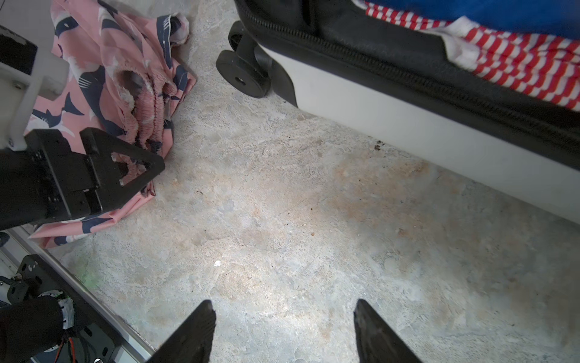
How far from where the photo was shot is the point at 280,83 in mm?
177

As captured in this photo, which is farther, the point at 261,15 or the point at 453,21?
the point at 453,21

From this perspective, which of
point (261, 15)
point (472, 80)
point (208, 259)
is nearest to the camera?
point (261, 15)

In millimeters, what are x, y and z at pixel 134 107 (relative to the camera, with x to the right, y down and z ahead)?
(-187, -106, 262)

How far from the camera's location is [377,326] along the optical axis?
0.234 feet

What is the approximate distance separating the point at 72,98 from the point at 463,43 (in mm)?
416

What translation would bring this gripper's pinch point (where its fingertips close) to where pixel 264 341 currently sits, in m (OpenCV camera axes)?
(-0.016, 0.101, 0.131)

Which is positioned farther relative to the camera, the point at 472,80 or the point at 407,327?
the point at 407,327

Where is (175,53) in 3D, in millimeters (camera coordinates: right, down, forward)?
(-147, -187, 288)

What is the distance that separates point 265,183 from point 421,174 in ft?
0.539

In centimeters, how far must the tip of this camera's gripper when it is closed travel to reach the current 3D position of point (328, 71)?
12.6

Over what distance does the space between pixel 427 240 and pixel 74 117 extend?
42.8 centimetres

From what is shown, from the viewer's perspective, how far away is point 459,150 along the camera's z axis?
0.135 meters

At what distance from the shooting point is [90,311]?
0.909 feet

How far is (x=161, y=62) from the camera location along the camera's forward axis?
0.866ft

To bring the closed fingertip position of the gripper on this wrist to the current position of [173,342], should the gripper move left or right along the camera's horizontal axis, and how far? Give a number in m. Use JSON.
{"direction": "left", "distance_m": 0.034}

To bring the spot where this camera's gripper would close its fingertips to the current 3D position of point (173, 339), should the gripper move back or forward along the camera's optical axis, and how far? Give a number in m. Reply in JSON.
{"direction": "back", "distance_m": 0.026}

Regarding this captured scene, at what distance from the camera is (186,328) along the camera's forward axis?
0.073m

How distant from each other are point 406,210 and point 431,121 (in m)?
0.107

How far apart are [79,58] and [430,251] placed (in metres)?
0.447

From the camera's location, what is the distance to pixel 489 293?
18.3 cm

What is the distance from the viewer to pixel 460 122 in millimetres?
107

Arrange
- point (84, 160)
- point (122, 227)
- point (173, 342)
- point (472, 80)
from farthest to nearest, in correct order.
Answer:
1. point (122, 227)
2. point (84, 160)
3. point (472, 80)
4. point (173, 342)

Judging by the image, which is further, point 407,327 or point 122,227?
point 122,227

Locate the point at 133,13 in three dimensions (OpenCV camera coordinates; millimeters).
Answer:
(-224, -263, 314)

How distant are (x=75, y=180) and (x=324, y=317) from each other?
26.2 cm

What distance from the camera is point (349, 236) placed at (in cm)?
21.4
